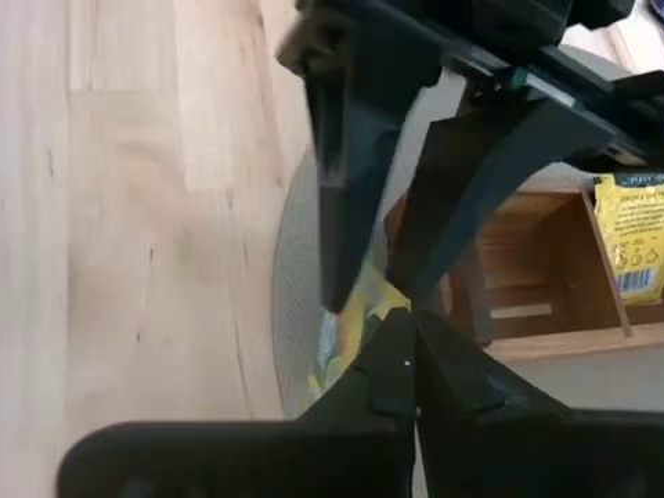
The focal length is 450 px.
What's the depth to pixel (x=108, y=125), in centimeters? ~21.4 cm
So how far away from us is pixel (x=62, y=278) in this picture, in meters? ~0.187 m
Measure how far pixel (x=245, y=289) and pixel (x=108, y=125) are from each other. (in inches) ~3.9 in
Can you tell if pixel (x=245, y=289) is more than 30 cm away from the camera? no
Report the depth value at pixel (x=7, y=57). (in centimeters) ~21.5 cm
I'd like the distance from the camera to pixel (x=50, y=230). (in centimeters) ~19.3 cm
